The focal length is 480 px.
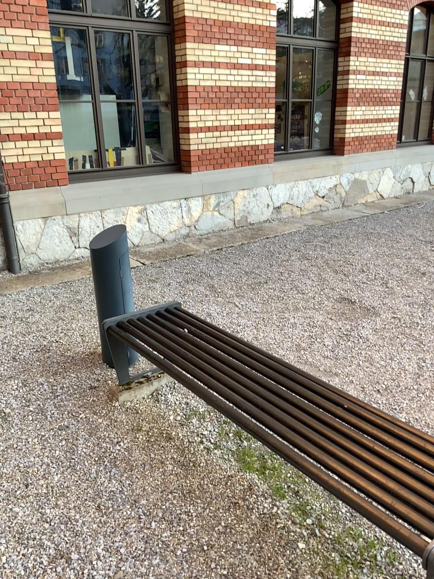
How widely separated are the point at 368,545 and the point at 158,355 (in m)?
1.26

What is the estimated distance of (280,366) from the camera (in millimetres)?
2316

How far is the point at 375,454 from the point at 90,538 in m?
1.19

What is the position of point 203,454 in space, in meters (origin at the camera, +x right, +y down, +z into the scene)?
(-0.06, 0.88, 2.45)

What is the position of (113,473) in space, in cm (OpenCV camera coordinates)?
(-50, 92, 232)

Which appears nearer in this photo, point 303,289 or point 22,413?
point 22,413

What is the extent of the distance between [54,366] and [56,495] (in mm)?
1242

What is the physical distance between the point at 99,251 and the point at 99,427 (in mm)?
1085

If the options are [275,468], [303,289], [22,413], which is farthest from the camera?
[303,289]

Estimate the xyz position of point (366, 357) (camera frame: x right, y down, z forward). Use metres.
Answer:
(1.07, 0.53, 3.42)

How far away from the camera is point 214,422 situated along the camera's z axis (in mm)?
2709

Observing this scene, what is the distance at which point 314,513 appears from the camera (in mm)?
2053

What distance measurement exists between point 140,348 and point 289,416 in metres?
0.96

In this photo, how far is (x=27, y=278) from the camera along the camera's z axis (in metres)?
4.92

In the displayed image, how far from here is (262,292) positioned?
4688 mm

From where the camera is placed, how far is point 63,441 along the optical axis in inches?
100

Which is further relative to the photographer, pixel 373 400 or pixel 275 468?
pixel 373 400

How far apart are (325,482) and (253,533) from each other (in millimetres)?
571

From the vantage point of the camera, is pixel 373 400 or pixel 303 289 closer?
pixel 373 400

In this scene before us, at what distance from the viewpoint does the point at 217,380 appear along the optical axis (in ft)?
7.24

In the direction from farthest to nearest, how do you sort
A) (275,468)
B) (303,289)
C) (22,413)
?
1. (303,289)
2. (22,413)
3. (275,468)

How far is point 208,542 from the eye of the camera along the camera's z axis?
1934 mm

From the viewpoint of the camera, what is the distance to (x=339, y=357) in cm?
343
